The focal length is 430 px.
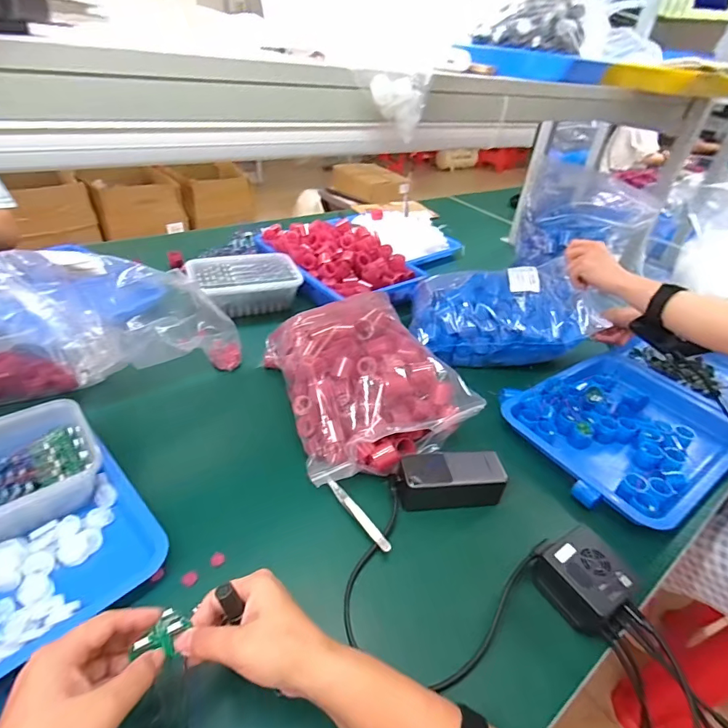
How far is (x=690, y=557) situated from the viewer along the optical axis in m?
0.81

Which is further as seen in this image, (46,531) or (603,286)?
(603,286)

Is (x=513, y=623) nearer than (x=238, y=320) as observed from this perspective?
Yes

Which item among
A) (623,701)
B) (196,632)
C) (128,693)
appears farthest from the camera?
(623,701)

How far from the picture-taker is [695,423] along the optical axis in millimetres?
708

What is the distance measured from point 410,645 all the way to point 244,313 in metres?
0.65

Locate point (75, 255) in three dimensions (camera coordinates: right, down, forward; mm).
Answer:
(-400, -151, 607)

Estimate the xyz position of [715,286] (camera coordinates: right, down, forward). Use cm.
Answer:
(114.8, -25.2, 140.5)

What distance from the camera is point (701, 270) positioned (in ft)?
4.64

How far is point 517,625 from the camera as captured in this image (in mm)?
464

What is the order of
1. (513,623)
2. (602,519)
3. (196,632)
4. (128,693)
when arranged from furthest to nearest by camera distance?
(602,519)
(513,623)
(196,632)
(128,693)

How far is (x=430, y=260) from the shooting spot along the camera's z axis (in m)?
1.27

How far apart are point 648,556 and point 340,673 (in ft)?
1.47

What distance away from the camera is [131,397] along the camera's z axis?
707mm

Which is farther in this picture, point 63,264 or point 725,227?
point 725,227

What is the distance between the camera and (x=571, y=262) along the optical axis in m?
0.73

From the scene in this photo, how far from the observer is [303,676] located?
302 mm

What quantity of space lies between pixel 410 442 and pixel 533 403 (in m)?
0.23

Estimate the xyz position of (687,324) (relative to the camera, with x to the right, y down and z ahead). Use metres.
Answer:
(0.460, -0.056, 0.612)

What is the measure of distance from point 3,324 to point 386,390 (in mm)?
599

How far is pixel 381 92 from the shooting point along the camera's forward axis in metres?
0.46

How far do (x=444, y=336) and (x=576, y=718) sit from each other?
1.10 metres
